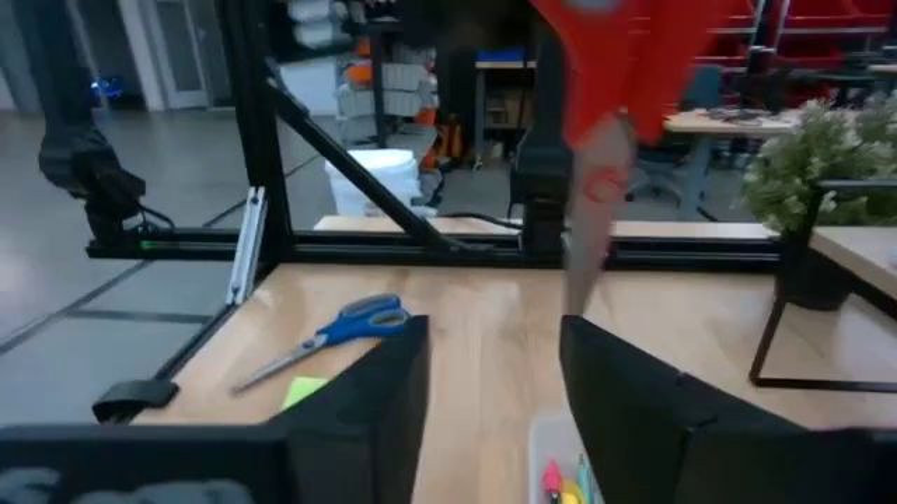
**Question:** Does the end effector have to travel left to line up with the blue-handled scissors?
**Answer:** yes

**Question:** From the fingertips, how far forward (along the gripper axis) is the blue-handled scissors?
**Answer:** about 332 mm

